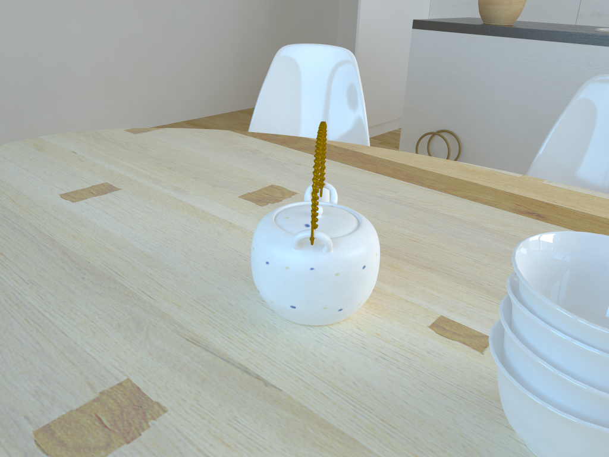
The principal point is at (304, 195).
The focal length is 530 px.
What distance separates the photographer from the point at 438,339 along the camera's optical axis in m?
0.57

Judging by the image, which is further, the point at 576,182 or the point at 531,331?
the point at 576,182

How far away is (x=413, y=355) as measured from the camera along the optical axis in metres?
0.54

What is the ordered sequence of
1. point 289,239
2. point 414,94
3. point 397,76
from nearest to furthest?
1. point 289,239
2. point 414,94
3. point 397,76

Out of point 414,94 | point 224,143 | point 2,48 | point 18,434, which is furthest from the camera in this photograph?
point 2,48

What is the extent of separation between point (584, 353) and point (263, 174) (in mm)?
749

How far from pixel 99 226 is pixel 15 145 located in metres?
0.50

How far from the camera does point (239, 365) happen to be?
516 millimetres

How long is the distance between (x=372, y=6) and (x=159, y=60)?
1.64m

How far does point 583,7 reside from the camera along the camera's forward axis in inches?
138

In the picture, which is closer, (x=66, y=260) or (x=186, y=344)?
(x=186, y=344)

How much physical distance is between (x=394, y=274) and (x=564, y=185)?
54 centimetres

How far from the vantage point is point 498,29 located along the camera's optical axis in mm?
2150

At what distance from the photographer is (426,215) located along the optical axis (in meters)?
0.88

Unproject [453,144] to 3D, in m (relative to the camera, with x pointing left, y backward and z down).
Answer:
(-0.68, -2.41, -0.23)

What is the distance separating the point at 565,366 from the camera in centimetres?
37

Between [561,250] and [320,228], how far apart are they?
23 cm

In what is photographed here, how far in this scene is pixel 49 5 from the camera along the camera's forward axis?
3292mm

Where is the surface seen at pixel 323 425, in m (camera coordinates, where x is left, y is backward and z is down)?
(-0.02, -0.45, 0.20)

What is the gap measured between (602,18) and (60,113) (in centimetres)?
364

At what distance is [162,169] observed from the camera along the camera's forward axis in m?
1.04

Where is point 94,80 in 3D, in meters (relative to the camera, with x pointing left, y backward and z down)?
(1.46, -3.65, -0.80)

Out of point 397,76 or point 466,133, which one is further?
point 397,76
